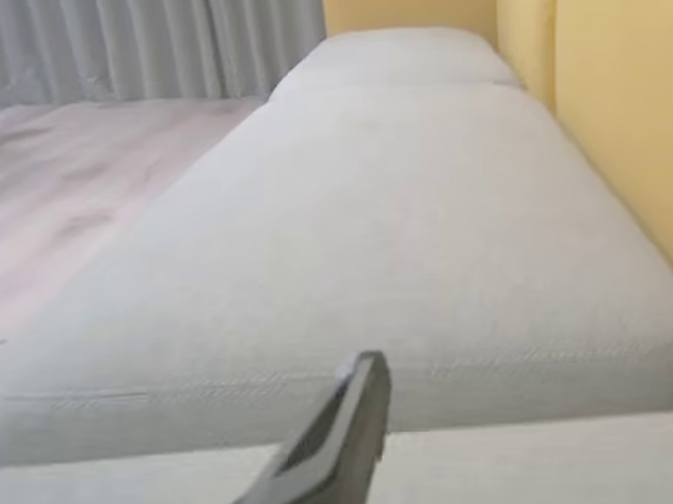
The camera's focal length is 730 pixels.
How far off is the point at (x=180, y=40) from whoever took this picture?
About 360.4 cm
Who's farther from the camera here, the point at (x=61, y=435) or the point at (x=335, y=227)?
The point at (x=335, y=227)
Give me the depth of the point at (x=382, y=8).
About 264.3 cm
When you look at this picture and think about how far things are from the camera, which would you say is nearer, the point at (x=250, y=174) or the point at (x=278, y=223)?
The point at (x=278, y=223)
Is the point at (x=411, y=190) less than 100 cm from the camera? Answer yes or no.
Yes
How much is the distance from the point at (x=180, y=40) to the point at (x=335, y=227)?
About 312.0 cm
